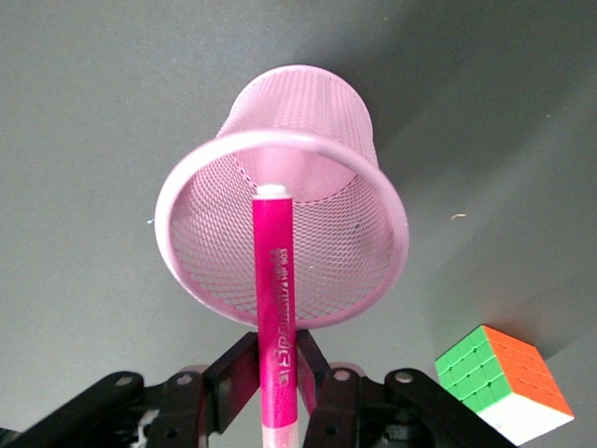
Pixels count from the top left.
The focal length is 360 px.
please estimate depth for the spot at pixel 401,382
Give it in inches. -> The depth is 4.2 inches.
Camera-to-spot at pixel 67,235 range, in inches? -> I'd estimate 10.1 inches.
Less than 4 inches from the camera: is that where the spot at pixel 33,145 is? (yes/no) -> no
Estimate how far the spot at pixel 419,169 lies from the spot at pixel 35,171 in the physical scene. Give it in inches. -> Looks like 9.4 inches.
